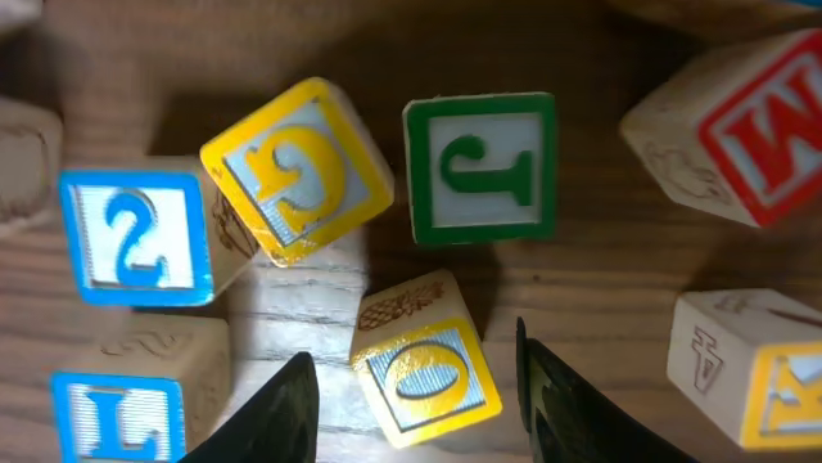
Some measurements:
### Seen from the wrist camera, if the arm fetches the yellow block at (784, 416) and brings it back to the gripper's starting point, is the trip out a move to the left? Return JSON.
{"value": "no"}

### If the yellow block at (784, 416) is pushed straight away from the cube at (418, 360), which way does the yellow block at (784, 416) slide in the image, left or right? Return JSON.
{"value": "right"}

### Moving your eyes downward from the top of the picture, which do you hit first: the green block at (480, 139) or the cube at (418, 360)? Return JSON.
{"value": "the green block"}

